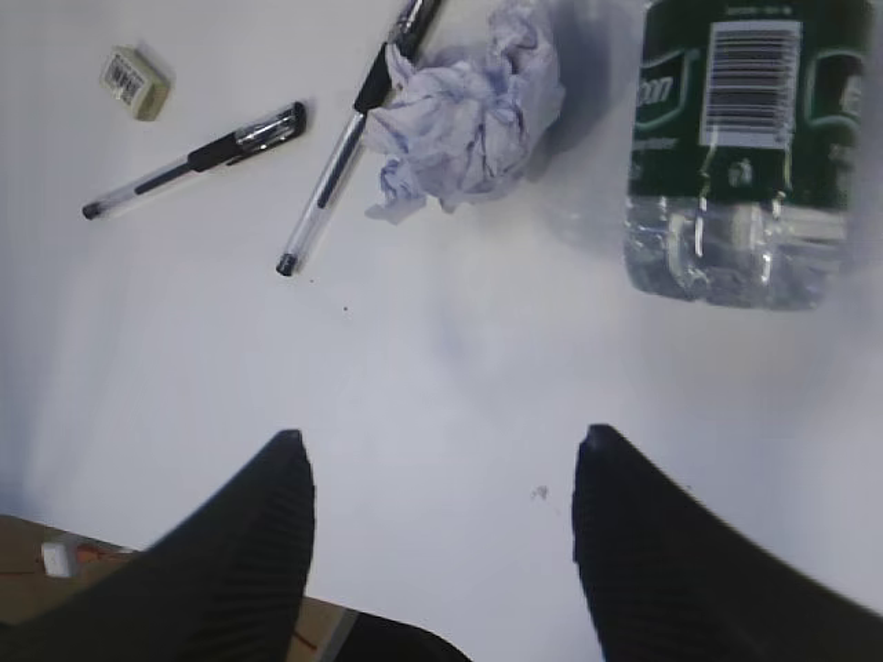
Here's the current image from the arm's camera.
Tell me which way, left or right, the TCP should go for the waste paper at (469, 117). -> right
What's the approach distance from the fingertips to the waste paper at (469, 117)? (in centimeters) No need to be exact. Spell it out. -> twelve centimetres
